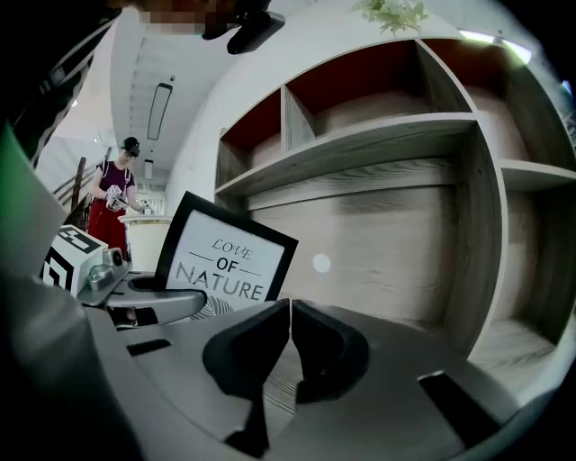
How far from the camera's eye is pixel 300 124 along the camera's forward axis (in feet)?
0.952

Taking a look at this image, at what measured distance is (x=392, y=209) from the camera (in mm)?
249

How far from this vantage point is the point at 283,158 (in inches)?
9.67

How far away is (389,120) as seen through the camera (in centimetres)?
13.4

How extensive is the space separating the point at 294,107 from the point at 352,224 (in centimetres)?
33.1

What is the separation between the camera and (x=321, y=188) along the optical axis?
1.101 feet

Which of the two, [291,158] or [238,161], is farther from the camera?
[238,161]

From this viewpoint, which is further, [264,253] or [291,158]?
[291,158]

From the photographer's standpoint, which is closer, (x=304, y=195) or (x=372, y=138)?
(x=372, y=138)

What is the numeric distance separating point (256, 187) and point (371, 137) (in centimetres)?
34.0

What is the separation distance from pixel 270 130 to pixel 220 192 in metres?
0.289

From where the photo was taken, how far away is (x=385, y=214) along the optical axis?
0.258 m

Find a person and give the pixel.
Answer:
(120, 194)

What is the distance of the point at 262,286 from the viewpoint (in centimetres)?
17.1

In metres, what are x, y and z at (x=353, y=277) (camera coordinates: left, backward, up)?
(-0.154, -0.300, -0.117)

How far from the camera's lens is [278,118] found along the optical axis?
374 mm

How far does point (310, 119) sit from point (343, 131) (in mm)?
231

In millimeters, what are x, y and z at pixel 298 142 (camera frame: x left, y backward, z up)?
(-20, -276, 195)
